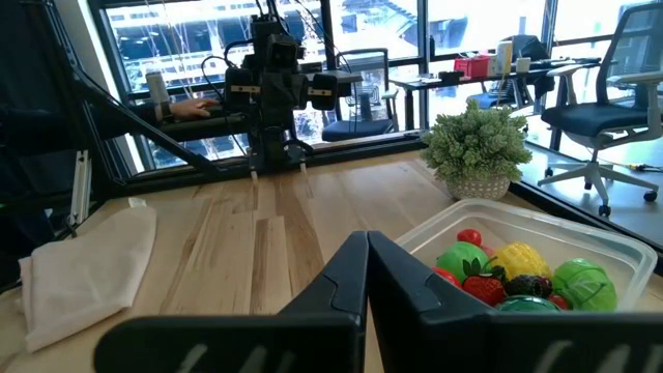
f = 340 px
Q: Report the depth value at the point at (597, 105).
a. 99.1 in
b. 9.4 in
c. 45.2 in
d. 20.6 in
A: a. 99.1 in
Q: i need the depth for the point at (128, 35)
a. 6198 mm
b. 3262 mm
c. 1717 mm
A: b. 3262 mm
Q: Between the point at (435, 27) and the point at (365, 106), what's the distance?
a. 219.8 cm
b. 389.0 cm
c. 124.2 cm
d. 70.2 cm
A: c. 124.2 cm
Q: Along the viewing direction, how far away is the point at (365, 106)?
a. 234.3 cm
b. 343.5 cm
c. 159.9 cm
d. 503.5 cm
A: b. 343.5 cm
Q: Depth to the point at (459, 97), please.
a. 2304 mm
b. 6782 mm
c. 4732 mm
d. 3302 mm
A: d. 3302 mm
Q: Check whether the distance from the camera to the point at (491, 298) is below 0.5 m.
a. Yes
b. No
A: a. Yes
